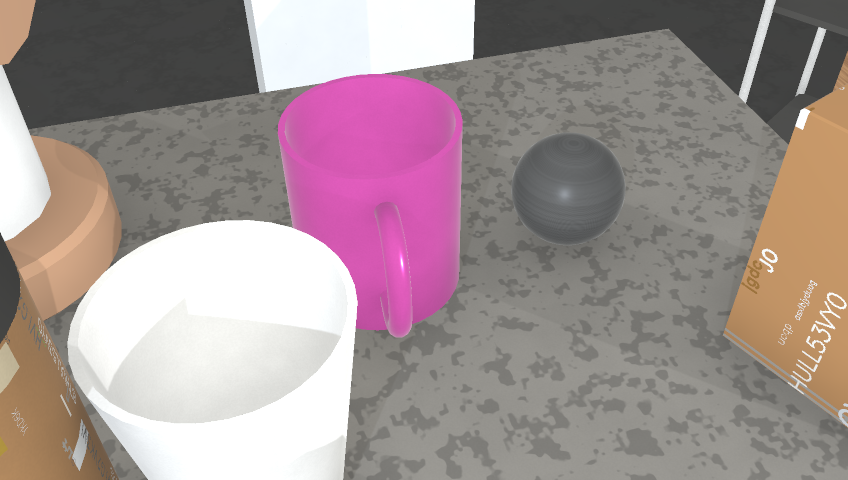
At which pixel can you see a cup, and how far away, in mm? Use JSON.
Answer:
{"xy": [222, 353], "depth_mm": 319}

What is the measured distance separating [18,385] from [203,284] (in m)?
0.101

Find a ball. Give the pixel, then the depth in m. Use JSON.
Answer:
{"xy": [568, 188], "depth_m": 0.397}

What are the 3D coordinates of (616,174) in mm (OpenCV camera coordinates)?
(94, -32, 406)

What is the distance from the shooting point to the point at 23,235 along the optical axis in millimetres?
395

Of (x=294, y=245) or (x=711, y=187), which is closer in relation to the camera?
(x=294, y=245)

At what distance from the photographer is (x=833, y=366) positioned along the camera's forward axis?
342 mm

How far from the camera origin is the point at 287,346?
0.318 m

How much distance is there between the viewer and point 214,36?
1.937 meters

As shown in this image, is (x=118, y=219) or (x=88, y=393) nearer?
(x=88, y=393)

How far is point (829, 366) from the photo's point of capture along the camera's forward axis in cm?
34.3

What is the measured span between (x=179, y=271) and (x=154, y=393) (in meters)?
0.047

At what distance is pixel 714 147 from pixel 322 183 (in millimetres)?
270

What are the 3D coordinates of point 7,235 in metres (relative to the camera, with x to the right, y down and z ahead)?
(-0.196, -0.002, 0.391)

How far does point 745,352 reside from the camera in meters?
0.381

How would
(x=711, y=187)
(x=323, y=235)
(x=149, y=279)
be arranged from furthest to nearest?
(x=711, y=187), (x=323, y=235), (x=149, y=279)

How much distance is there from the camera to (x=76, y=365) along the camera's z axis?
24.4cm

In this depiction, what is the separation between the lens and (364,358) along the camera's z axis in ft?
1.252

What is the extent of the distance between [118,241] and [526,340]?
218 millimetres
